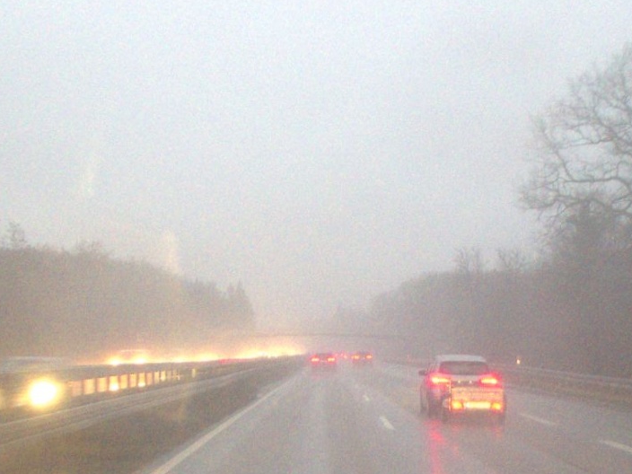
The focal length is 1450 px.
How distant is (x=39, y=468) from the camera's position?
17.1 metres

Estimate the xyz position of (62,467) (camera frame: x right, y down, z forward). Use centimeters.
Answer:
(-298, 258, 1696)

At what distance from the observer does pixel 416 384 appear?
104 ft

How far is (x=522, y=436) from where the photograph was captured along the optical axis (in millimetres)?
31373

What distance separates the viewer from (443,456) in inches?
1242

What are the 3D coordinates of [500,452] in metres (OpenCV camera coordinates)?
(4.05, 4.51, 31.49)

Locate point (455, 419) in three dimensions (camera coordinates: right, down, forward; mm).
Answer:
(3065, 3844, 31679)

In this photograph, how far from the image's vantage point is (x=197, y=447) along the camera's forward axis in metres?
23.3

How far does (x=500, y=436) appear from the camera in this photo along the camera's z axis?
3158 centimetres

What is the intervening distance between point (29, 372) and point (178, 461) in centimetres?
1730

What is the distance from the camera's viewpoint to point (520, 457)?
3145 cm

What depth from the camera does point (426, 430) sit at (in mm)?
31773

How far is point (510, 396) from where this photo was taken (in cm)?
3161
